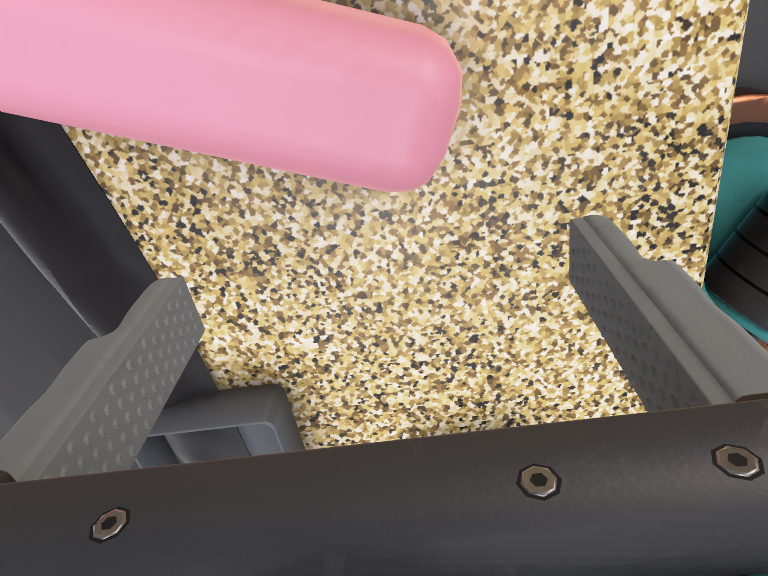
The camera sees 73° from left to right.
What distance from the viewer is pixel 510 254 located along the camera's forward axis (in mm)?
396

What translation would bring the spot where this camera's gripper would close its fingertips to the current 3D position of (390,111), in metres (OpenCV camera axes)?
(0.006, -0.087, 0.112)

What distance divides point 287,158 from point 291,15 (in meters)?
0.070

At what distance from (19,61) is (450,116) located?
21.7cm

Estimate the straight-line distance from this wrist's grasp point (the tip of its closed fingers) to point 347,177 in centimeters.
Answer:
15.5

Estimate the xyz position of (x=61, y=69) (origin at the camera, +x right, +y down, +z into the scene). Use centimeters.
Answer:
(-16.0, -10.8, 25.8)

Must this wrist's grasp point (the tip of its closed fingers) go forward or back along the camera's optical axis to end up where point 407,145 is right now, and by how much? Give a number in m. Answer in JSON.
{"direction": "forward", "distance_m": 0.123}

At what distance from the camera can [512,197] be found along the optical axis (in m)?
0.373

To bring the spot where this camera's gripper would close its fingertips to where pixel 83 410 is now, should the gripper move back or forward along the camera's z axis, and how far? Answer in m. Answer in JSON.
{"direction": "back", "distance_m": 0.048}

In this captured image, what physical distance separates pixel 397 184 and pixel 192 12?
0.430 ft

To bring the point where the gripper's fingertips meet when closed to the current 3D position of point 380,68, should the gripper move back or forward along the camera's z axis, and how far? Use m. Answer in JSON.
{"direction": "forward", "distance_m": 0.103}

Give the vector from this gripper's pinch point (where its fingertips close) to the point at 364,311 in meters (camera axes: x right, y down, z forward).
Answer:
(-0.013, 0.022, 0.271)

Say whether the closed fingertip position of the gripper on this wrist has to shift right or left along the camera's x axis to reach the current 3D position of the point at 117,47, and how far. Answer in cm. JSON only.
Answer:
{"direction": "left", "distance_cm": 12.6}

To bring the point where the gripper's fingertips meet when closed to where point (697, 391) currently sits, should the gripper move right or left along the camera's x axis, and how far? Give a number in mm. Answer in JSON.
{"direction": "right", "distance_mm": 52}

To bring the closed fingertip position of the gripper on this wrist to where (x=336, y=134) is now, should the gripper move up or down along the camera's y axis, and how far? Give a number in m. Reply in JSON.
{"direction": "up", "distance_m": 0.077}

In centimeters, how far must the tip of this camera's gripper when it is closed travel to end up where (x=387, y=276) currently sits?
25.4

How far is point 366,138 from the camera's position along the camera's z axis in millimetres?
273

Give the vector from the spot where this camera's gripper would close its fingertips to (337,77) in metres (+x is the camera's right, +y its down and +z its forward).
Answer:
(-0.020, -0.101, 0.104)

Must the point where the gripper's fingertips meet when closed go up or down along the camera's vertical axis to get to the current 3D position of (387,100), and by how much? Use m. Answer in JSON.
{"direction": "up", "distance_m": 0.091}

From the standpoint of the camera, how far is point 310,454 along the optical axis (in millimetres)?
66
